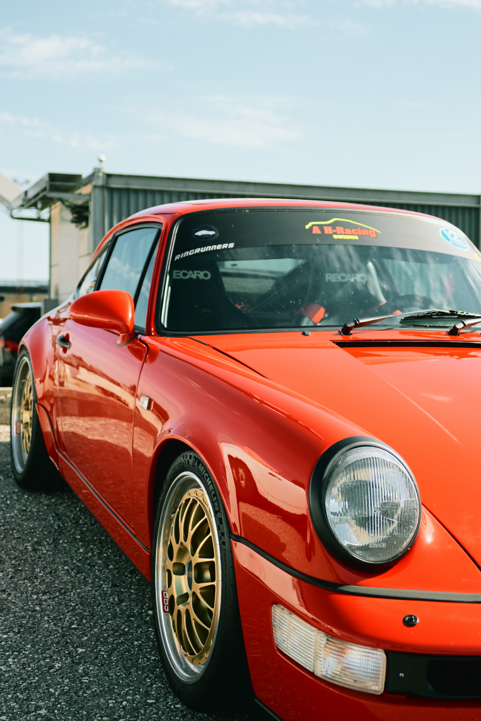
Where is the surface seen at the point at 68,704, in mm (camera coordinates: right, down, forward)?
(-473, 942, 2596)

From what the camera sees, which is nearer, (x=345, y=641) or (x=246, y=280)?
(x=345, y=641)

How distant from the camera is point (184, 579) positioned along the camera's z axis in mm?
2536

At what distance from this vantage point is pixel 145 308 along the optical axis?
127 inches

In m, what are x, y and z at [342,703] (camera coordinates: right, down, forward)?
(0.20, 0.66, 1.83)

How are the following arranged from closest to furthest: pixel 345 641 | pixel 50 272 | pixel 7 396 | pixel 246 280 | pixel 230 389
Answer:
pixel 345 641 < pixel 230 389 < pixel 246 280 < pixel 7 396 < pixel 50 272

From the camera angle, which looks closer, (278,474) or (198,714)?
(278,474)

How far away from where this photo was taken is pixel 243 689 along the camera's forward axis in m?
2.30

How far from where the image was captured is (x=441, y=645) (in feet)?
5.77

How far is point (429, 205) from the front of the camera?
17067 mm

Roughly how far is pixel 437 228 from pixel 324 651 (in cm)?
211

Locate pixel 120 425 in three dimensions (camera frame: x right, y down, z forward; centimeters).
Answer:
(-41, 22, 314)

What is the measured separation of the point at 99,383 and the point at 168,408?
0.87 metres

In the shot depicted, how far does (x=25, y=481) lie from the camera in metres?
4.96

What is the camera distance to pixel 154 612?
2697 mm

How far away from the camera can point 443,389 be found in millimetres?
2428

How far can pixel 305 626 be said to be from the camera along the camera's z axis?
6.21 ft

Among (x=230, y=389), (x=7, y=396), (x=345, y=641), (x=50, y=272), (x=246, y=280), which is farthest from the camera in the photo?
(x=50, y=272)

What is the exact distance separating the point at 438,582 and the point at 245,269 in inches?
61.8

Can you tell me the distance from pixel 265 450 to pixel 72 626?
1407 millimetres

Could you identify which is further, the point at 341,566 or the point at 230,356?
the point at 230,356

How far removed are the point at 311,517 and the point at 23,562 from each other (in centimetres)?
223

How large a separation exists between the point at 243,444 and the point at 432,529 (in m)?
0.49
